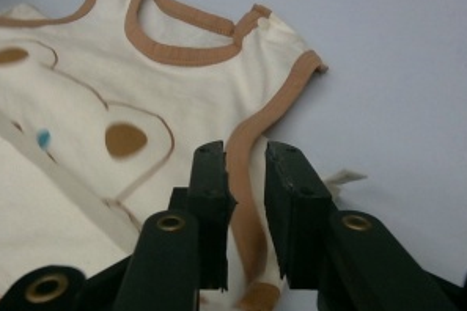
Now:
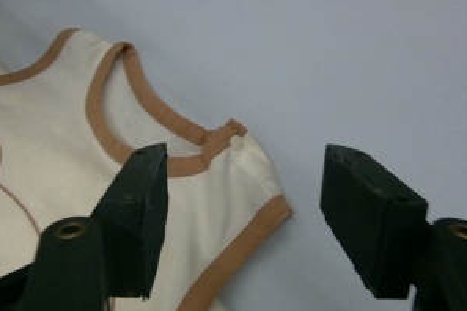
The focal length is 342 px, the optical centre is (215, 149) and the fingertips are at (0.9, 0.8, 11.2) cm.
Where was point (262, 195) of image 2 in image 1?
[294, 53]
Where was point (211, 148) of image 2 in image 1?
[241, 30]
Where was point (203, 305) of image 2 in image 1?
[251, 143]
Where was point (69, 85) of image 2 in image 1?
[109, 19]
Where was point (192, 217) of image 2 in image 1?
[234, 86]
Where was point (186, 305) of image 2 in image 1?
[239, 140]
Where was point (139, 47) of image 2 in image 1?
out of view
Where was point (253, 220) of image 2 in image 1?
[291, 74]
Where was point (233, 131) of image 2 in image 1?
[258, 13]
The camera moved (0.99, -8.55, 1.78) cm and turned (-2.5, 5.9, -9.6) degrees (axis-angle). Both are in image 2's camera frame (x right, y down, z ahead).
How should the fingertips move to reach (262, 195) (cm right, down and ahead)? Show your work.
In image 1: (294, 53)
Lens distortion: small
With the camera's turn undone = (294, 53) rotated by (2.5, -5.9, 9.6) degrees = (274, 50)
Disparity in y = 50 - 195 = -145 px
Pixels from centre = 50 - 149 = -99 px
Depth = (focal length * move down - pixels from centre * move ahead) / disparity = (342 * (-8.55) - (-99) * 1.78) / (-145) = (-2924.1 - (-176.22)) / (-145) = -2747.88 / (-145) = 19.0 cm
Right of the camera = (x - centre x) * depth / focal length = (262 - 215) * 19.0 / 342 = 2.6 cm
Down from the camera = (y - centre y) * depth / focal length = (195 - 149) * 19.0 / 342 = 2.6 cm
Offset = (right, down, depth) - fingertips = (2.6, 2.6, 19.0) - (0.9, 0.8, 11.2) = (1.7, 1.8, 7.8) cm
Between the fingers? no
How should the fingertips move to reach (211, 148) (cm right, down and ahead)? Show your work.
In image 1: (241, 30)
Lens distortion: small
With the camera's turn undone = (241, 30) rotated by (2.5, -5.9, 9.6) degrees = (227, 17)
Disparity in y = 17 - 148 = -131 px
Pixels from centre = 17 - 149 = -132 px
Depth = (focal length * move down - pixels from centre * move ahead) / disparity = (342 * (-8.55) - (-132) * 1.78) / (-131) = (-2924.1 - (-234.96)) / (-131) = -2689.14 / (-131) = 20.5 cm
Right of the camera = (x - centre x) * depth / focal length = (211 - 215) * 20.5 / 342 = -0.2 cm
Down from the camera = (y - centre y) * depth / focal length = (148 - 149) * 20.5 / 342 = -0.1 cm
Offset = (right, down, depth) - fingertips = (-0.2, -0.1, 20.5) - (0.9, 0.8, 11.2) = (-1.1, -0.9, 9.3) cm
Between the fingers? no
